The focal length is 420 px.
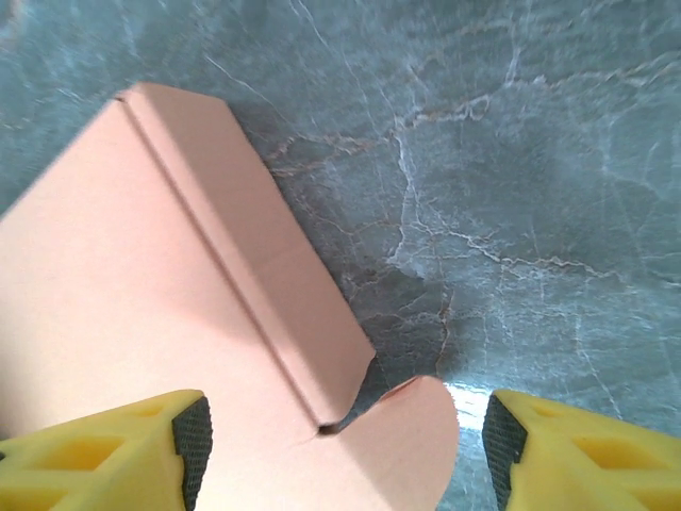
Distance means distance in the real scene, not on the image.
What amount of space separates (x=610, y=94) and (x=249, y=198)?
0.10 meters

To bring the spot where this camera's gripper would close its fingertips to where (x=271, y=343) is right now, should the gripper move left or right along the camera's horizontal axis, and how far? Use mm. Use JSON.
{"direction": "left", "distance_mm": 19}

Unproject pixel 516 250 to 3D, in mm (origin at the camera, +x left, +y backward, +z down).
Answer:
(-51, -122, 0)

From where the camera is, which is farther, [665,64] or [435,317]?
[435,317]

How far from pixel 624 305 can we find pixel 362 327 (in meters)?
0.08

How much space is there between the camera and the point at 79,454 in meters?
0.07

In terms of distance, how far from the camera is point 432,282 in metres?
0.13

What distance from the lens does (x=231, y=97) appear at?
5.49 inches

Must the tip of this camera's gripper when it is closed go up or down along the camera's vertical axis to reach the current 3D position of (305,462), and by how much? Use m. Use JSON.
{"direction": "down", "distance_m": 0.021}

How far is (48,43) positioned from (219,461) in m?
0.17

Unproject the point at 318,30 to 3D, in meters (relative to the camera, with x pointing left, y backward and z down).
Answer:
(0.008, -0.125, -0.067)

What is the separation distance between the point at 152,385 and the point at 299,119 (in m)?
0.09

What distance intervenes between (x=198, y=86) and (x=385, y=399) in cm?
11.8

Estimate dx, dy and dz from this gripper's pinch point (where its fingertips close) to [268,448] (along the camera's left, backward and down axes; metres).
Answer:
(0.021, -0.020, 0.019)

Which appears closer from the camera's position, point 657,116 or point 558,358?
point 657,116

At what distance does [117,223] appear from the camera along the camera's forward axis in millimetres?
113

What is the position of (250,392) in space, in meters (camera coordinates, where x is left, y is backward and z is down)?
(0.025, -0.110, 0.037)

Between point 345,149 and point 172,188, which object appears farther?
point 345,149

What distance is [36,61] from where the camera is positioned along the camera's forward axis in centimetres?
16.3

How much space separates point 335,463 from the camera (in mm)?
107

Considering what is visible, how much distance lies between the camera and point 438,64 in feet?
0.38

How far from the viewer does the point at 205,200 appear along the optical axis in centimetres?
10.4

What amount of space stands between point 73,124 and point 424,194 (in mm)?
141

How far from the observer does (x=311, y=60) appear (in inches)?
5.03

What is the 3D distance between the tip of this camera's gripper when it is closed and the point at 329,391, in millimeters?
14
